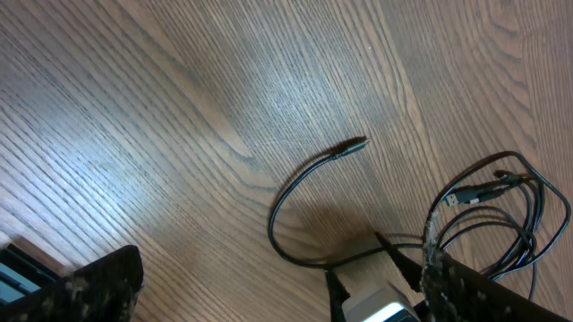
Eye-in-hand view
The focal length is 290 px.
Estimate the distance that separates the spot at (457, 82) and the spot at (165, 67).
A. 7.3 inches B. 5.1 inches C. 10.6 inches D. 3.5 inches
Answer:
C.
Where along the depth axis is the spot at (310, 284), counting from the camera?
A. 13.3 inches B. 8.7 inches
Answer:
A.
Find the distance between the spot at (465, 169) and the spot at (25, 253).
A. 27.6 inches B. 17.3 inches
Answer:
B.
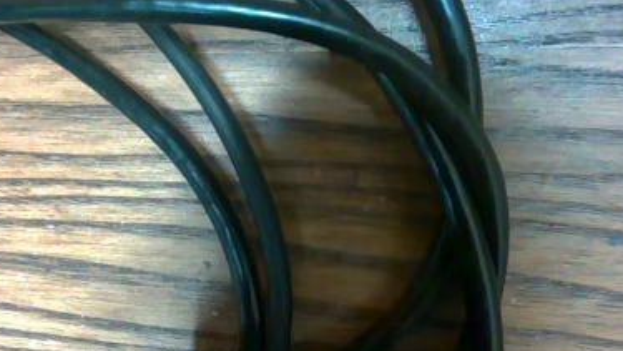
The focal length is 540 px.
Estimate the distance that separates the spot at (53, 138) and the spot at (225, 113).
A. 1.4 inches B. 0.8 inches
Answer:
A.
Where along the depth axis is the spot at (469, 14), counting from the camera?
A. 3.5 inches B. 6.1 inches
Answer:
A.
Find the distance between the spot at (391, 115) and the spot at (336, 42).
A. 0.7 inches B. 1.3 inches
Answer:
A.
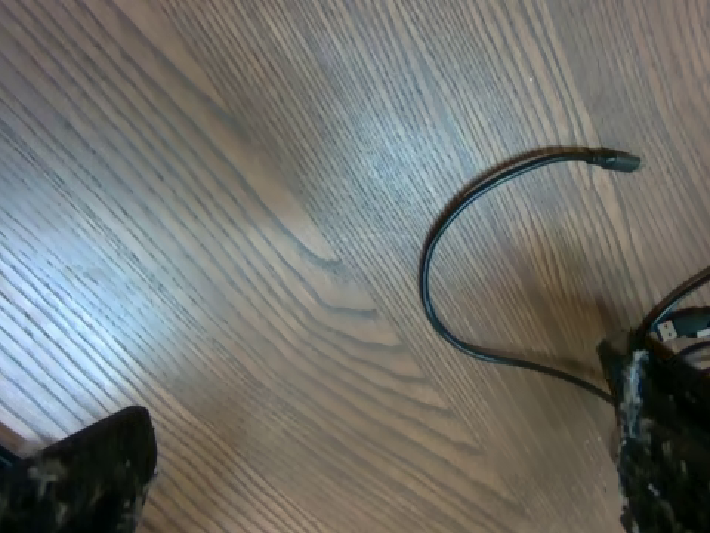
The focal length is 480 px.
Estimate the distance that separates the spot at (372, 381) and the spot at (194, 42).
A. 8.0 inches B. 4.5 inches
Answer:
A.
Where along the depth axis is the spot at (269, 336), counting from the camera?
A. 10.8 inches B. 23.5 inches
Answer:
A.
Find the distance between the spot at (516, 273) and the spot at (280, 45).
A. 7.1 inches B. 14.9 inches
Answer:
A.
